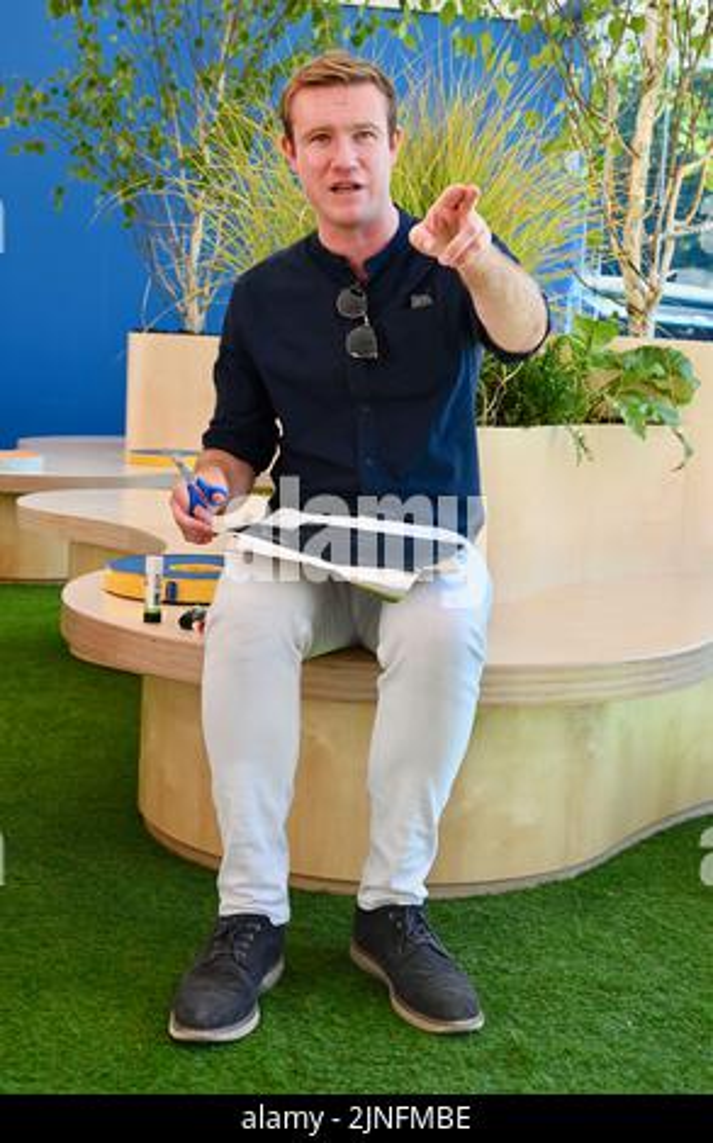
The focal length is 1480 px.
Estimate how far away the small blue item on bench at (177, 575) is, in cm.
240.4
